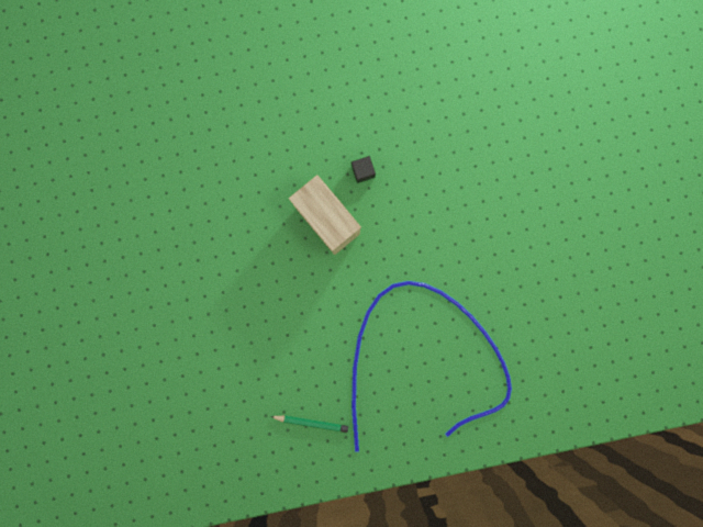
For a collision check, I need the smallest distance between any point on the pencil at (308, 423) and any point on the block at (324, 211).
8 inches
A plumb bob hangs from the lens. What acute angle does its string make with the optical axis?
3 degrees
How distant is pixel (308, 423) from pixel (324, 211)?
10 inches
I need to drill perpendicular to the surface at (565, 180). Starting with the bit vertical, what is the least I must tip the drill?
0 degrees
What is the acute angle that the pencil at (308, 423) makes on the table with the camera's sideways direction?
9 degrees
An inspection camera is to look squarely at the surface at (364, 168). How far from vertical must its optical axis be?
0 degrees
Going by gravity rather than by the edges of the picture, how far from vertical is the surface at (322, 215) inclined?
90 degrees
